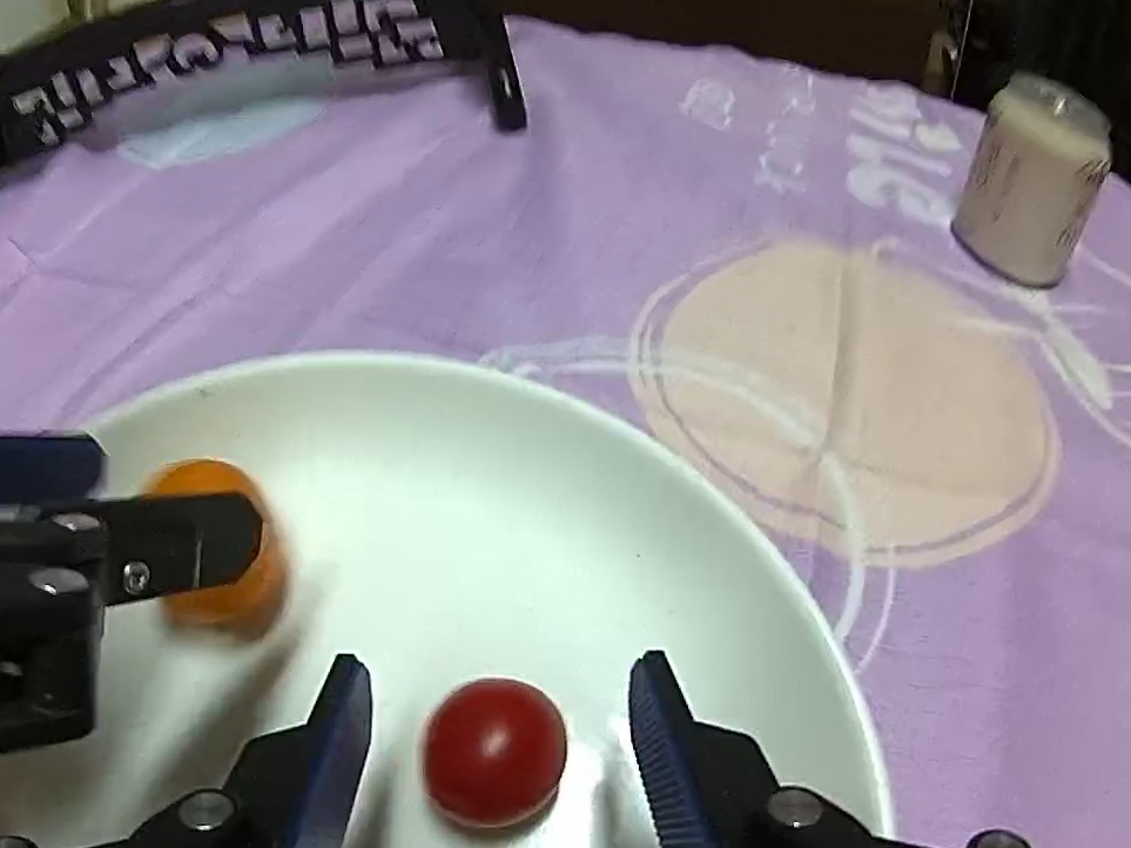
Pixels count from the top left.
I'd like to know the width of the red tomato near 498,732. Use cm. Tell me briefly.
Width-wise, the red tomato near 498,732 comes in at 2.8 centimeters.

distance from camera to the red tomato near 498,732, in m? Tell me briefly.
The camera is separated from the red tomato near 498,732 by 0.135 meters.

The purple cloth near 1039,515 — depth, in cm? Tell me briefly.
The camera is separated from the purple cloth near 1039,515 by 19.0 centimeters.

